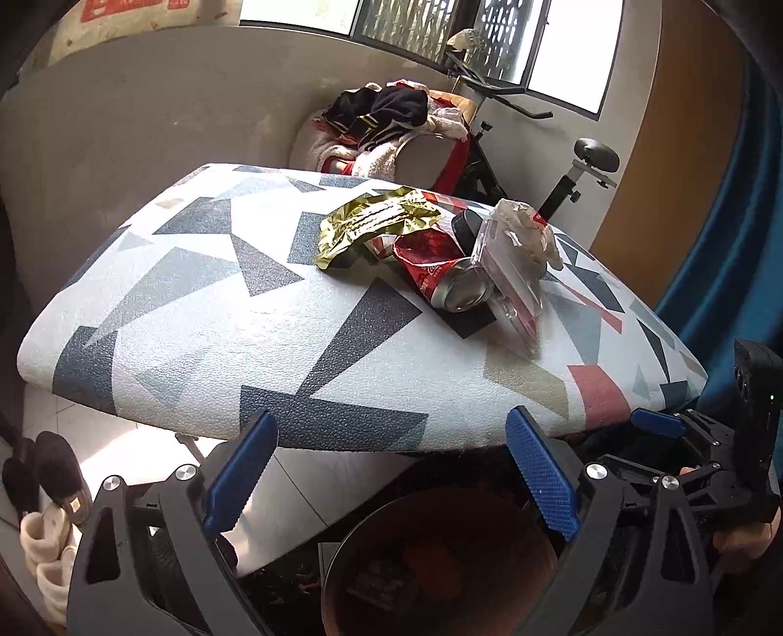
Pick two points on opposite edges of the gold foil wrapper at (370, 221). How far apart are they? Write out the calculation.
True size ~ 12.7 cm
Opposite edges: (318, 242), (426, 199)
Apparent size = sqrt((426 - 318)**2 + (242 - 199)**2) = 116 px
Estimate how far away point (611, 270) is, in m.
0.71
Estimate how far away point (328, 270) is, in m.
0.29
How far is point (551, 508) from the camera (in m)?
0.07
